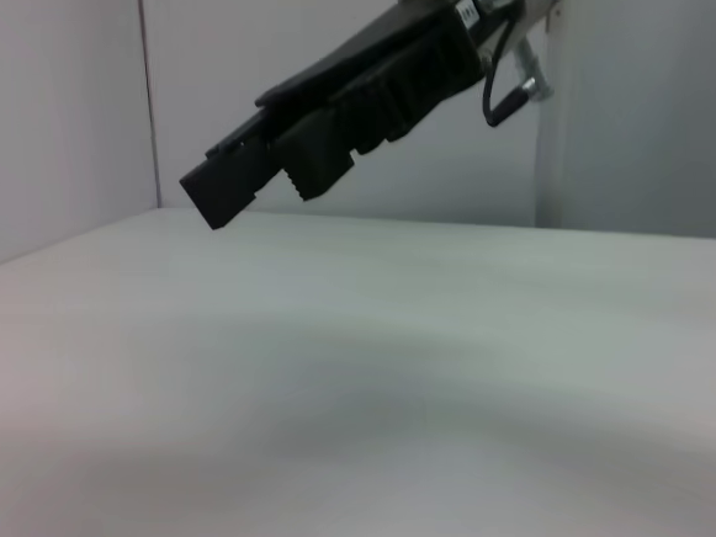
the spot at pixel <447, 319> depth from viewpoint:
470 mm
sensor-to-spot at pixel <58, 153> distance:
655 mm
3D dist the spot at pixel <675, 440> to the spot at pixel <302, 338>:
208 mm
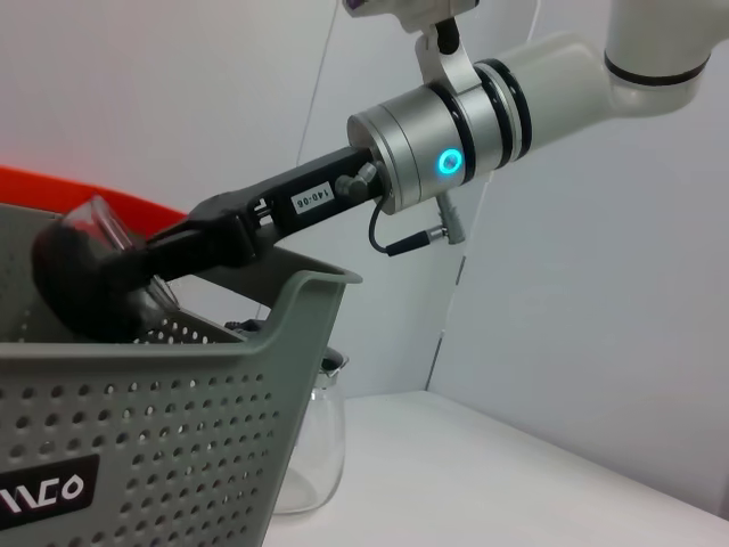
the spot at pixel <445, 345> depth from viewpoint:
1009 mm
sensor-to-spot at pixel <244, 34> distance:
584 mm
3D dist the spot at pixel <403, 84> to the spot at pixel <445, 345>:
400 mm
